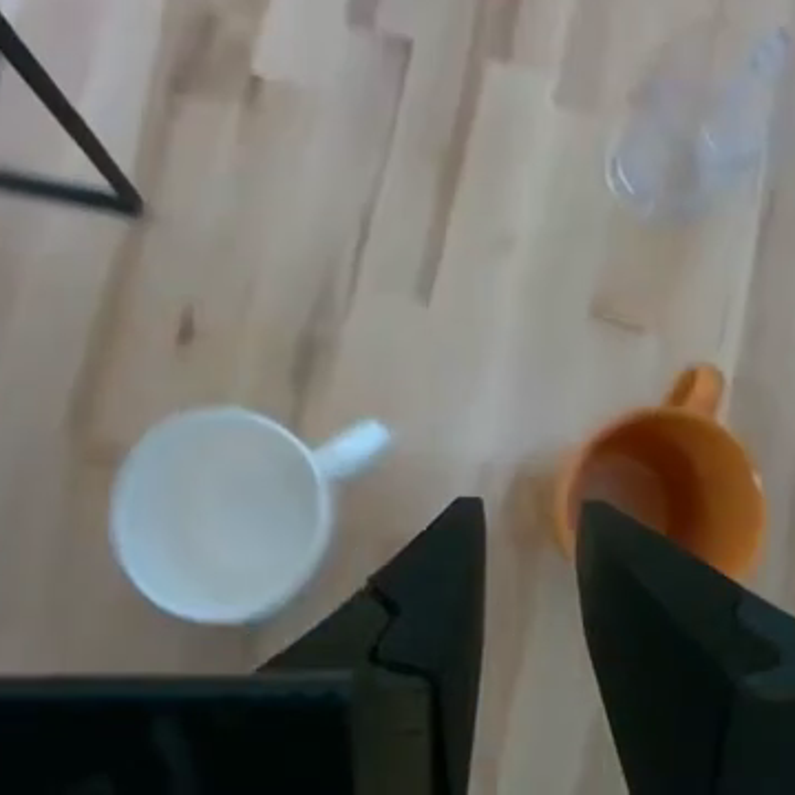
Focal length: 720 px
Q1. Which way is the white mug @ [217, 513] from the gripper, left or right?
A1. Left for the white mug @ [217, 513].

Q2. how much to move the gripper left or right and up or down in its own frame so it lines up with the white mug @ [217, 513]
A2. It's 121 millimeters left and 97 millimeters down.

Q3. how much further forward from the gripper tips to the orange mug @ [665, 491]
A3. Looks like 243 millimeters.

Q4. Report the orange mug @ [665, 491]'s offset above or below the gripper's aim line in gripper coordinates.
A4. Go 116 millimeters down.

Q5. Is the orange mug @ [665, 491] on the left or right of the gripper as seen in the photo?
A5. I'd say right.

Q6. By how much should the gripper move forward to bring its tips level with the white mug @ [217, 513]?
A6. 182 millimeters.

